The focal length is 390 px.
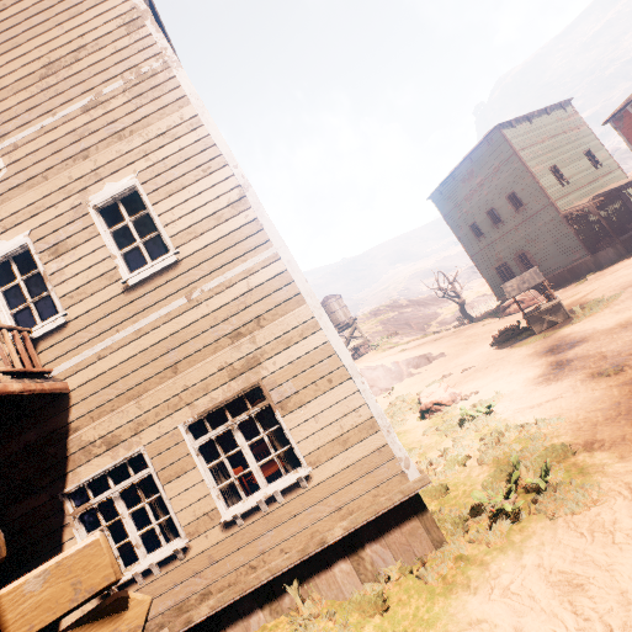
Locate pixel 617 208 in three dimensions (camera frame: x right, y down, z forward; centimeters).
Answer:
(2008, -718, 2708)

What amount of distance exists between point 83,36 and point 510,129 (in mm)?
26977

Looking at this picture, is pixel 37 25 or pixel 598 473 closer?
pixel 598 473

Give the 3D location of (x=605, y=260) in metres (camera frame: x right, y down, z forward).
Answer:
(17.32, -3.35, 24.38)

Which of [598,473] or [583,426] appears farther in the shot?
[583,426]

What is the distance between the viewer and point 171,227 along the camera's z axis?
6.30 m

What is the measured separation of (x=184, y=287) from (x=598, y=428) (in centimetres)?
708

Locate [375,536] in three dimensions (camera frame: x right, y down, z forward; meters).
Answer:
(0.83, 3.15, 5.74)

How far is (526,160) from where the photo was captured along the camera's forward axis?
25961 millimetres

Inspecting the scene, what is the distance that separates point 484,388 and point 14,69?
13929mm

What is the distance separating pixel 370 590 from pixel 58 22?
1066 cm

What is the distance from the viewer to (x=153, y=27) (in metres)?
6.81

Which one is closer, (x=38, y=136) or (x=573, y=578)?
(x=573, y=578)

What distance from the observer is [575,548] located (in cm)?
445

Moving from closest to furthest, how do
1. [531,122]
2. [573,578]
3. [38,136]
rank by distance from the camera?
[573,578]
[38,136]
[531,122]

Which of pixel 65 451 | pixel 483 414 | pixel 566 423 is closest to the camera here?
pixel 65 451

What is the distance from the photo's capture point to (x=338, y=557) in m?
5.70

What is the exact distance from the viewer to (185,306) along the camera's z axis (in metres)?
6.11

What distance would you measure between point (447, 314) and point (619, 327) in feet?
132

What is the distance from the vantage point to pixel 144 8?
270 inches

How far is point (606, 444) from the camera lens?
239 inches

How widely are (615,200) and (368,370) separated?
2043cm

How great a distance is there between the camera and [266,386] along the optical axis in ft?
19.5
